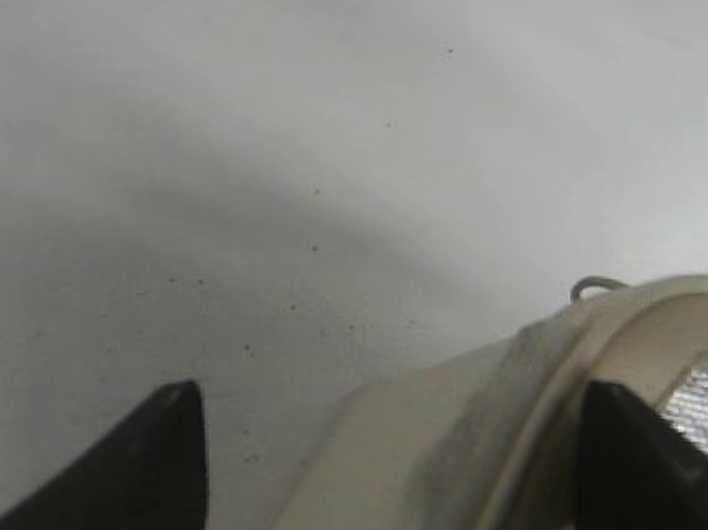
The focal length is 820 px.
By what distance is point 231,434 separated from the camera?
245mm

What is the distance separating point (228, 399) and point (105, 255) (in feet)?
0.188

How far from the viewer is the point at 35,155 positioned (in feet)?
0.826

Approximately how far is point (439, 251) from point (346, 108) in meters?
0.058

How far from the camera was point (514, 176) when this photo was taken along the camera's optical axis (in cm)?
28.2

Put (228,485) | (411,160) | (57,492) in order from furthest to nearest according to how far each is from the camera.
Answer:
(411,160)
(228,485)
(57,492)

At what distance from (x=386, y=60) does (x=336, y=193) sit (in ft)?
0.173

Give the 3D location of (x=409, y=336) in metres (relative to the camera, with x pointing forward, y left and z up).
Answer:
(0.262, -0.018, -0.023)

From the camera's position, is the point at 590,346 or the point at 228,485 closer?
the point at 590,346

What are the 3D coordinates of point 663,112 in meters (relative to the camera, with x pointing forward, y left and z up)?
(0.300, -0.115, 0.057)

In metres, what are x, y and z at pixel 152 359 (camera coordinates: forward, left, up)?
(0.245, 0.060, -0.028)

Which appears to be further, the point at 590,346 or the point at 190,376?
the point at 190,376

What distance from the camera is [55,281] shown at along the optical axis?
245mm

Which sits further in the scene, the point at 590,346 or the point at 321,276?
the point at 321,276

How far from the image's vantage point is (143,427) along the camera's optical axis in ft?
0.335

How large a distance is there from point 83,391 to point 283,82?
0.116 meters

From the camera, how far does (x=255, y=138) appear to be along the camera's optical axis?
26.7 cm

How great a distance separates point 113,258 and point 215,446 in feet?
0.210

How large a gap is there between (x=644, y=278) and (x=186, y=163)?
160 millimetres

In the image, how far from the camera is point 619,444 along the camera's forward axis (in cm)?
10.1

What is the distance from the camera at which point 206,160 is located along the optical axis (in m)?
0.262

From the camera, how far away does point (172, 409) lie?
107 millimetres

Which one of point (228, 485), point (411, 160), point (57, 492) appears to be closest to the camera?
point (57, 492)
